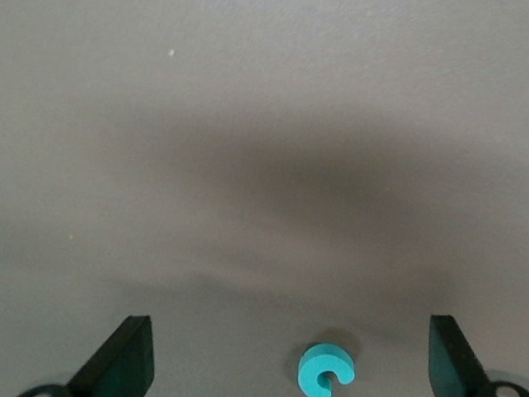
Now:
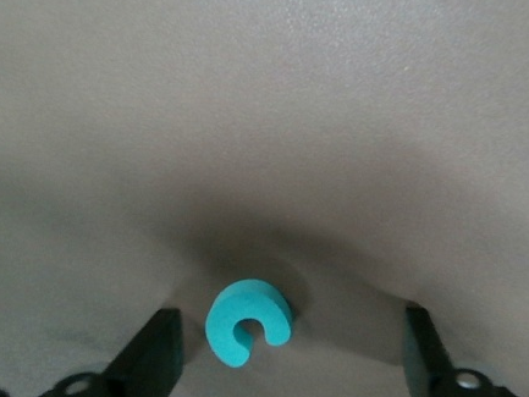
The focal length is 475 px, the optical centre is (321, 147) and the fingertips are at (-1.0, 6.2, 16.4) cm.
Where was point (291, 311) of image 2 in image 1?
[351, 358]
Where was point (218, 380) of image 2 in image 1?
out of view
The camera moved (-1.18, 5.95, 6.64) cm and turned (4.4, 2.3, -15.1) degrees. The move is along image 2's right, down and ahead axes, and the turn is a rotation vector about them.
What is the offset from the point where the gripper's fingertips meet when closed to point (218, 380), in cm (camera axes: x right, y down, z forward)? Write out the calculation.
Match in image 1: out of view, so can't triangulate
Depth ≈ 14.8 cm
Right of the camera = (x - centre x) * depth / focal length = (218 - 321) * 14.8 / 475 = -3.2 cm
Down from the camera = (y - centre y) * depth / focal length = (380 - 147) * 14.8 / 475 = 7.3 cm
Offset = (right, down, depth) - fingertips = (-3.2, 7.3, 14.8) - (-1.0, 6.2, 16.4) = (-2.2, 1.1, -1.6) cm
Would closing now pinch that exact spot? maybe
